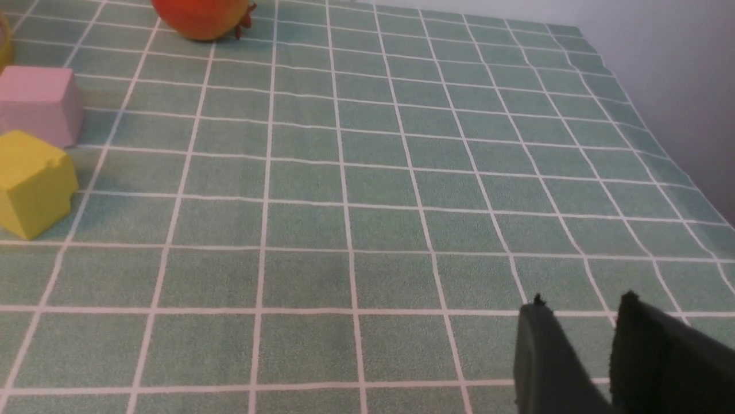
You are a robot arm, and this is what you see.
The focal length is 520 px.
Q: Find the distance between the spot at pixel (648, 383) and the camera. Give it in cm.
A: 9.6 cm
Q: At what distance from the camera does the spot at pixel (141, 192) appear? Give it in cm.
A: 29.8 cm
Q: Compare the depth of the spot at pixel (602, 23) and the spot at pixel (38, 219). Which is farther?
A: the spot at pixel (602, 23)
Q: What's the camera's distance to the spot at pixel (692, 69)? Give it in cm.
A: 59.0 cm
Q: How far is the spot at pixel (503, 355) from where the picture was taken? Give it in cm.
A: 26.1 cm
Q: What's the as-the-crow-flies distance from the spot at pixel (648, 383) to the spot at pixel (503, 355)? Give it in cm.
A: 17.1 cm
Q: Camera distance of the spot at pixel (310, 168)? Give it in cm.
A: 33.9 cm
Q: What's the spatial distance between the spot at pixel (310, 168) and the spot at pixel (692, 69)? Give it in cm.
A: 48.9 cm
